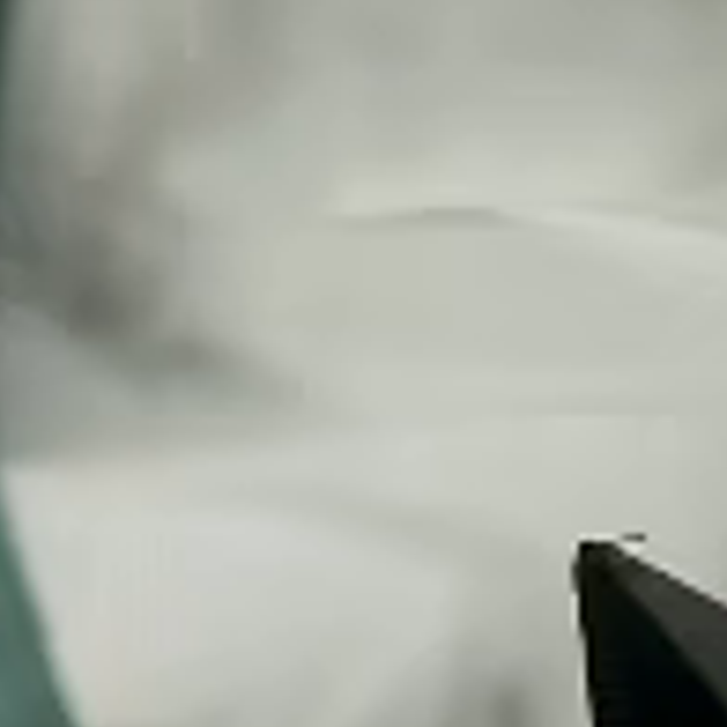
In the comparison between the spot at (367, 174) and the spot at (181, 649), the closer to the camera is the spot at (367, 174).
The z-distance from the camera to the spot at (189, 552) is 224 mm.
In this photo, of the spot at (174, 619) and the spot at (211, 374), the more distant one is the spot at (174, 619).
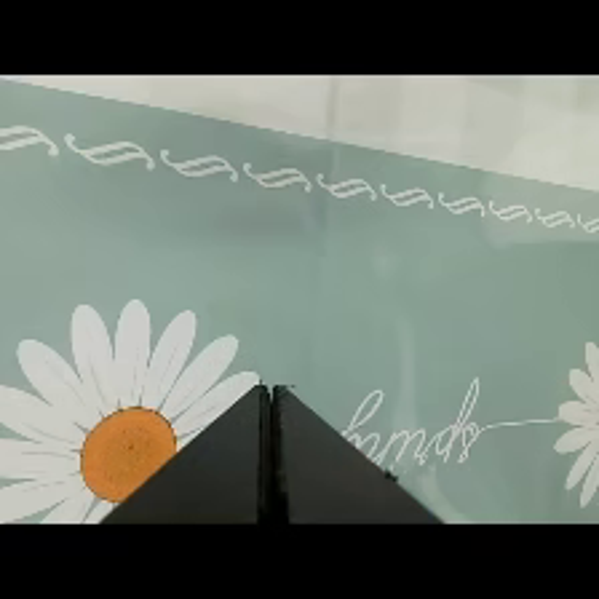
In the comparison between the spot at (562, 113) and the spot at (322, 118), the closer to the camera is the spot at (322, 118).
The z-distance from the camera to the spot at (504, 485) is 362 mm.
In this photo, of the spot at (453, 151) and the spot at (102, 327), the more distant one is the spot at (453, 151).
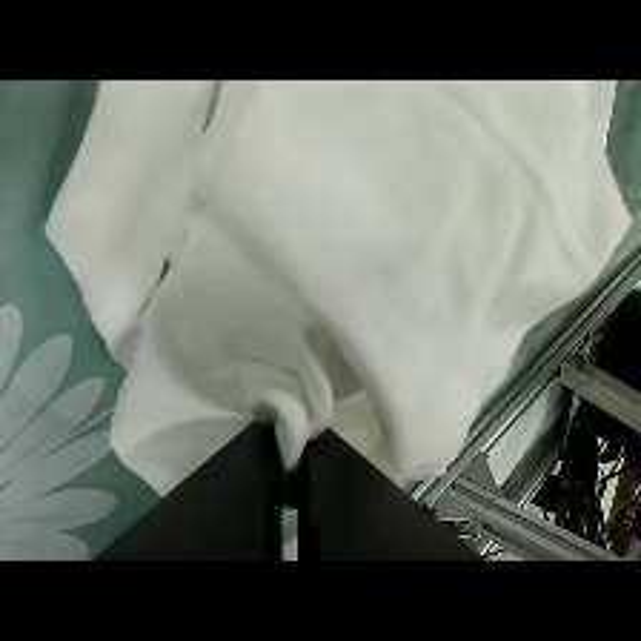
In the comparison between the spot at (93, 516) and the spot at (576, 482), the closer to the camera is the spot at (93, 516).
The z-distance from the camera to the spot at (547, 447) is 616 mm.
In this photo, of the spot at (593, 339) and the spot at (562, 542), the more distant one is the spot at (593, 339).
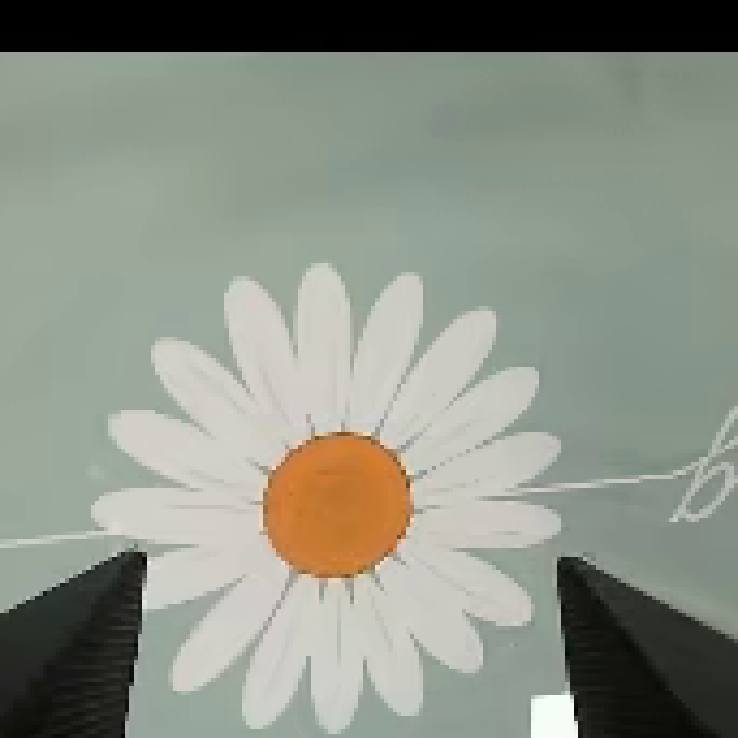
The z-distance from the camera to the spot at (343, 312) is 254 mm.
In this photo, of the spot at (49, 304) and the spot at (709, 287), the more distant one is the spot at (709, 287).
